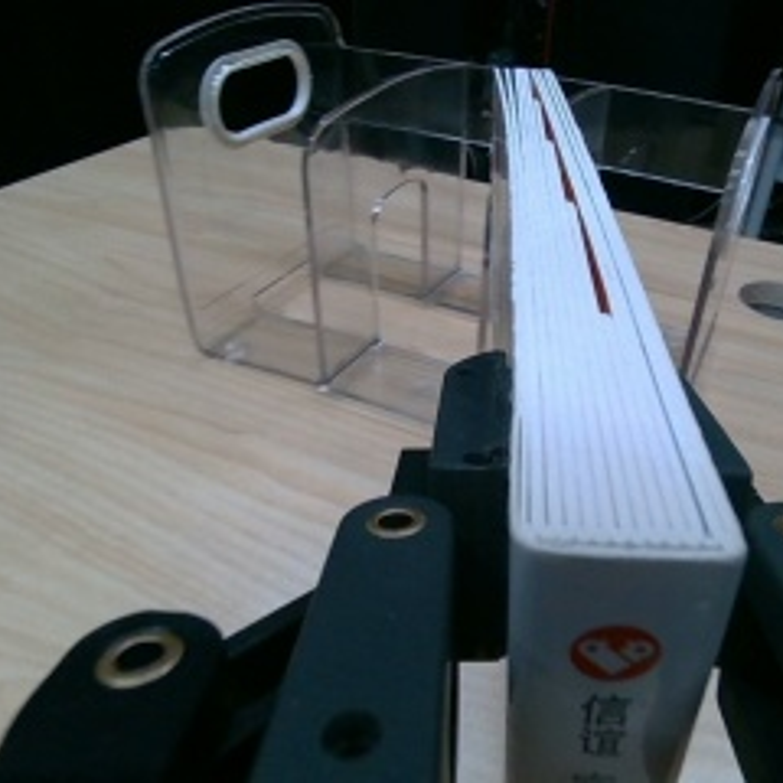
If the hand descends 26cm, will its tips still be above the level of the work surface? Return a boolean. False.
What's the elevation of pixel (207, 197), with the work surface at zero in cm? 7.7
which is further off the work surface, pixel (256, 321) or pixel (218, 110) pixel (218, 110)
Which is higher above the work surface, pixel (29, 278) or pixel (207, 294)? pixel (207, 294)
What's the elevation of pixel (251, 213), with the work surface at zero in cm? 5.9
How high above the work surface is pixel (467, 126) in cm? 9.4
